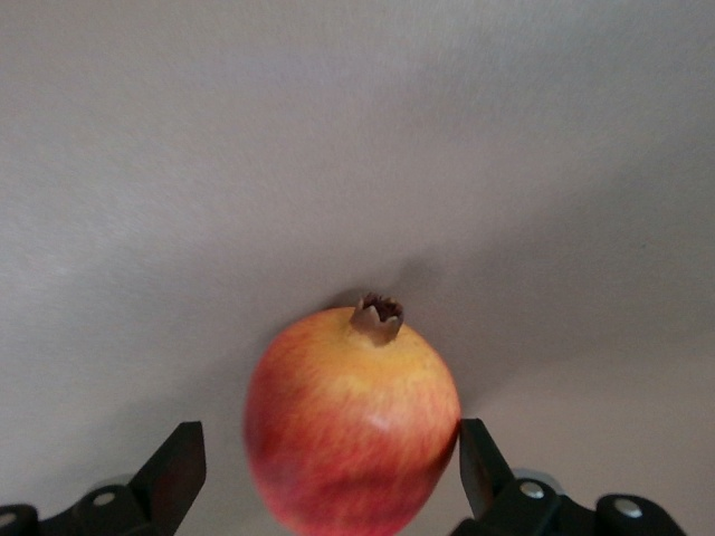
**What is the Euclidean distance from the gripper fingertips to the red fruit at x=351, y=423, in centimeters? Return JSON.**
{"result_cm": 4.6}

